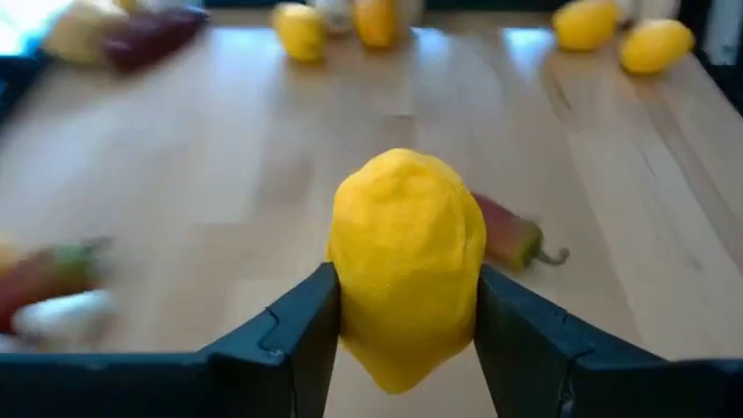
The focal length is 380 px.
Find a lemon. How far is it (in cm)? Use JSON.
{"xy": [406, 243], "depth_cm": 9.1}
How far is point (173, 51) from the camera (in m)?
0.41
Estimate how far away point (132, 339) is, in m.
0.25
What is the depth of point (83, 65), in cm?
39.8
